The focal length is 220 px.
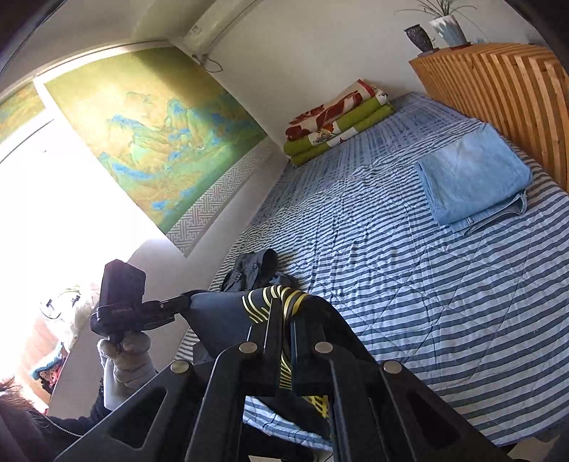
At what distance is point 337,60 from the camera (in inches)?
52.35

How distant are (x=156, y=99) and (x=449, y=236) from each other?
1653 millimetres

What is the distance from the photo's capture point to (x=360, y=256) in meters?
0.501

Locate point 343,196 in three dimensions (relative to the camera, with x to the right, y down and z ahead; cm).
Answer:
(21.1, -12.5, 76.8)

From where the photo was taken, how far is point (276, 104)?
171.7 centimetres

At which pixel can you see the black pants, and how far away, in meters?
(227, 320), 0.165 meters

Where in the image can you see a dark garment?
[252,268]

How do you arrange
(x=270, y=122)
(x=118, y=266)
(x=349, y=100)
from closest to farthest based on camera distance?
1. (x=118, y=266)
2. (x=349, y=100)
3. (x=270, y=122)

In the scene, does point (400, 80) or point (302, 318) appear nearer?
point (302, 318)

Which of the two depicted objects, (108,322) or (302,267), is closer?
(108,322)

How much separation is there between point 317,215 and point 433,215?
0.467m

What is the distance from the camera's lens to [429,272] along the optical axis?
0.332 m

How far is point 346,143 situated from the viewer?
131.6 cm

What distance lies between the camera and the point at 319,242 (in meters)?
0.676

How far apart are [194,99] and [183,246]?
3.770ft

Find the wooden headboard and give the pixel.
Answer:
(500, 87)

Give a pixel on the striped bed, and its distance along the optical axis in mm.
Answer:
(410, 284), 346 mm

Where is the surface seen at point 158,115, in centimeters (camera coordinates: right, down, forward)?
(-78.0, -73.5, 108.2)

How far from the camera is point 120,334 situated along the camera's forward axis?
0.228m

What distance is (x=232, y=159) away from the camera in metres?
1.447

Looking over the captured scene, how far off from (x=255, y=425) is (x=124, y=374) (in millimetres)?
273
